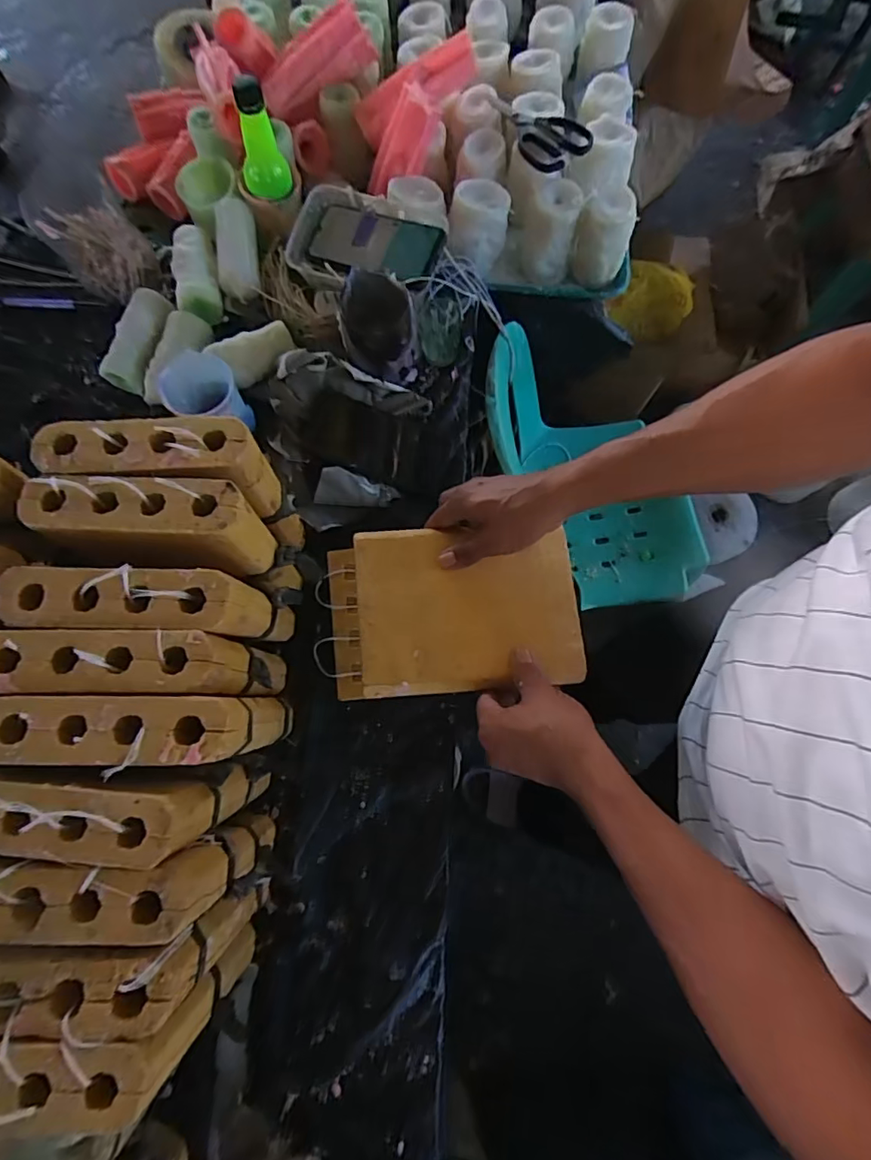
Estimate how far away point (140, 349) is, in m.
0.597
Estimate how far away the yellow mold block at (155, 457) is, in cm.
44.3
